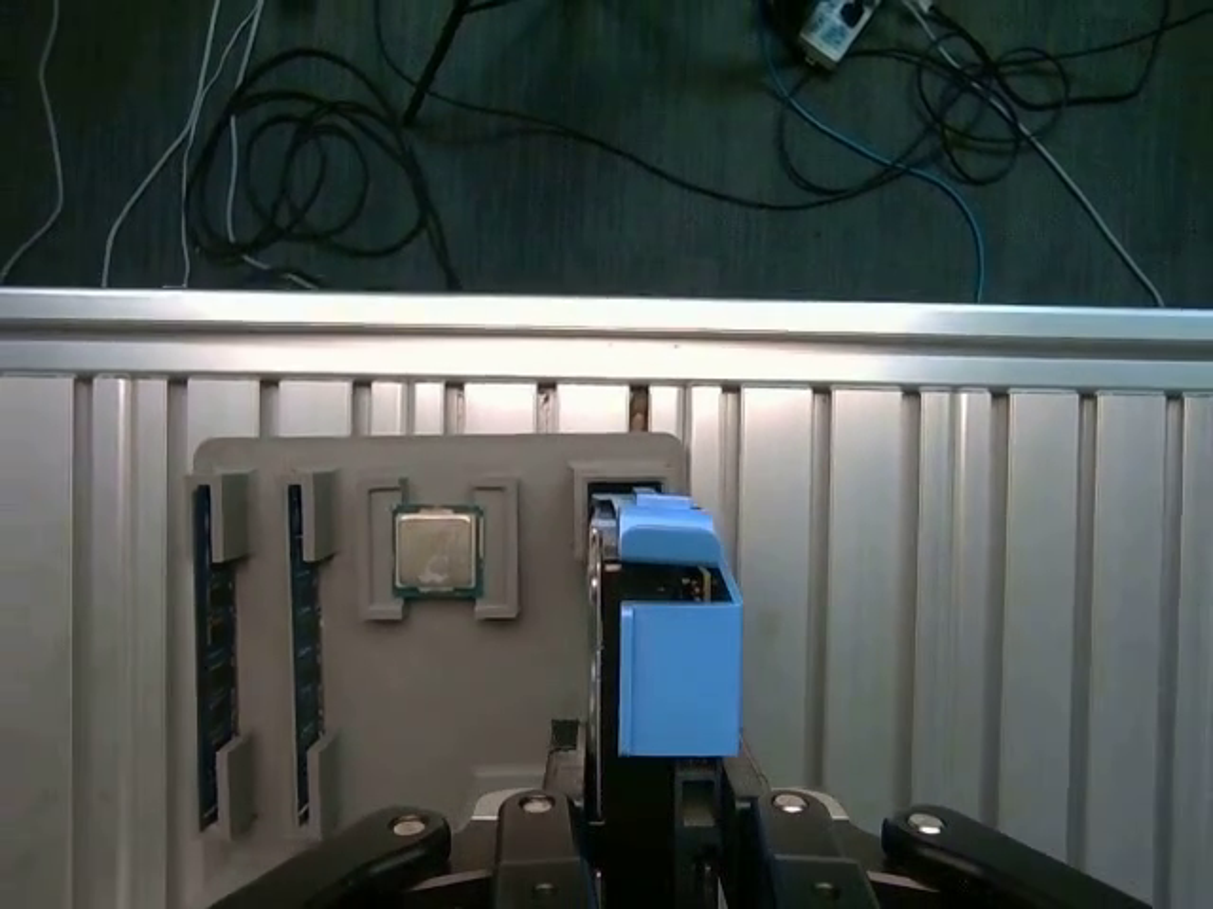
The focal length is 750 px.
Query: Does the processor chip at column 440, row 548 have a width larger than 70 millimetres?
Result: no
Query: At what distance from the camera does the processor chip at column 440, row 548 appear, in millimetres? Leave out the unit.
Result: 305
